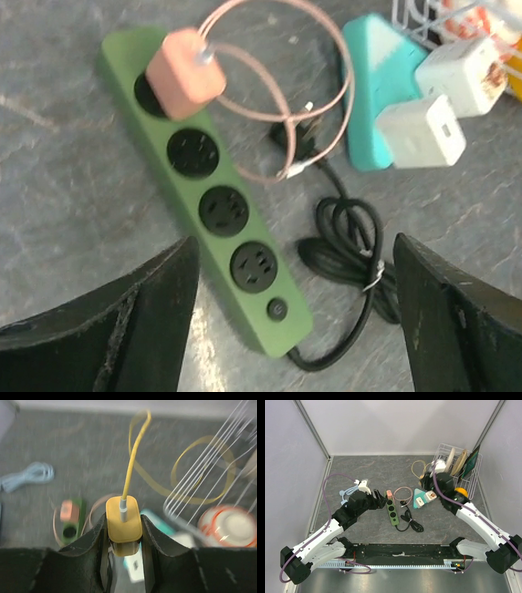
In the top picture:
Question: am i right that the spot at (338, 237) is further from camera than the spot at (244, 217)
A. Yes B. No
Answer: A. Yes

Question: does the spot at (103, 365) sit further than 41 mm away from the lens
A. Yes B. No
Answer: A. Yes

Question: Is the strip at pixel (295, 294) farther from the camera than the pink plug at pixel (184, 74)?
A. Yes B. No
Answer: A. Yes

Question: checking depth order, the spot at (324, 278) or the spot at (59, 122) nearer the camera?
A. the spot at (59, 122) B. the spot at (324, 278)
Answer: A. the spot at (59, 122)

